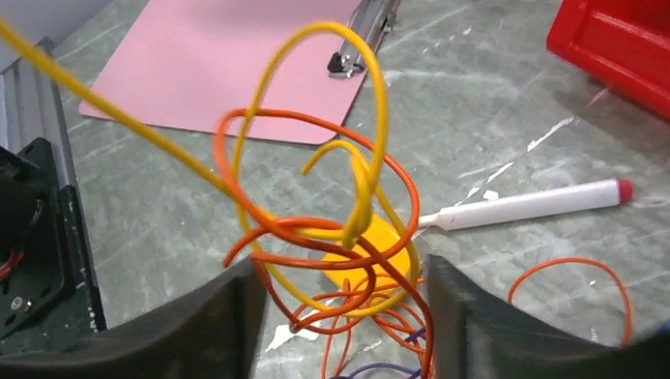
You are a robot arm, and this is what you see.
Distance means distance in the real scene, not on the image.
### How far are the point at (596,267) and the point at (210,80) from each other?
Around 33.1 centimetres.

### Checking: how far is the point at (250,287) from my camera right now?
Around 12.4 centimetres.

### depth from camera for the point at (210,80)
Around 40.1 centimetres.

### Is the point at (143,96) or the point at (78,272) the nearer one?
The point at (78,272).

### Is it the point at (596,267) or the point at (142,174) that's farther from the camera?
The point at (142,174).

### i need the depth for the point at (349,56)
Around 33.7 centimetres.

